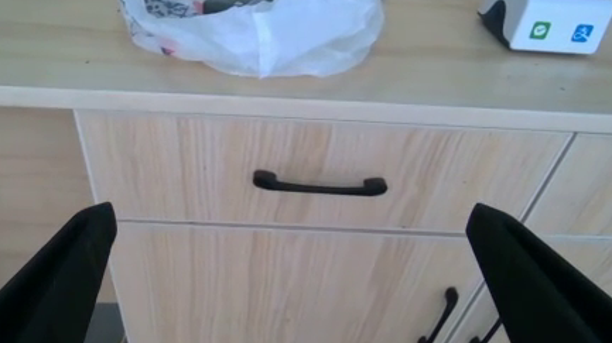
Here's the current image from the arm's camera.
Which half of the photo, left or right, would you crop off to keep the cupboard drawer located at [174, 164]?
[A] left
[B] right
[B]
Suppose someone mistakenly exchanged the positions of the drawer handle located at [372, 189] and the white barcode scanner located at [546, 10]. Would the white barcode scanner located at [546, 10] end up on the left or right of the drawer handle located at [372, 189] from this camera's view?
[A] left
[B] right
[A]
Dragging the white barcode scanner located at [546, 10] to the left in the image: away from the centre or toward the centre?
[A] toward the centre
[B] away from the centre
[A]
